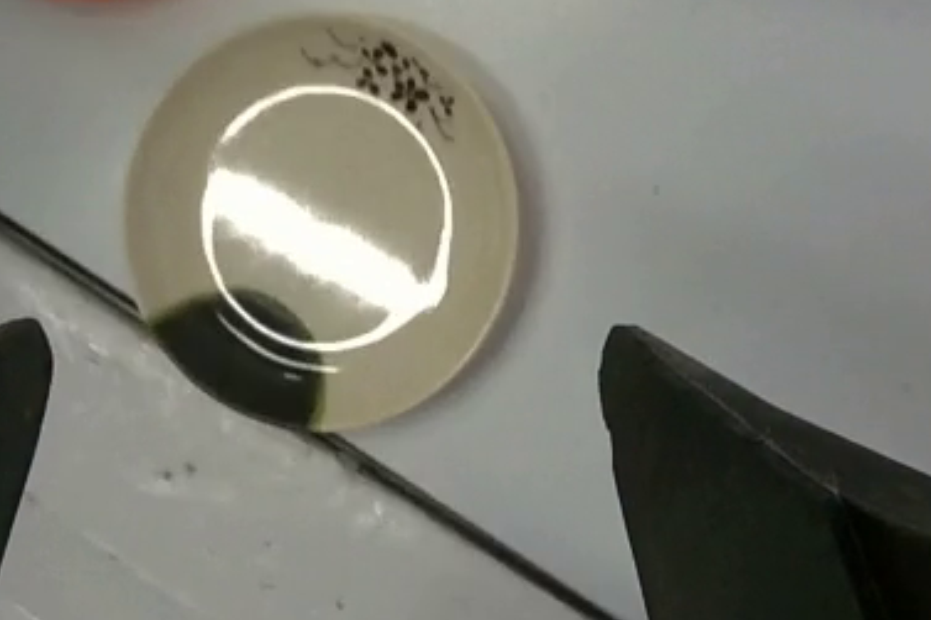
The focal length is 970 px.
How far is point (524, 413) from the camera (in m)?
0.347
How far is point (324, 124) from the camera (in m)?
0.364
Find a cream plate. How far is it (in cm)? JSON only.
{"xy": [322, 186], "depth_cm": 36.6}
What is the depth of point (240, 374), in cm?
37.6
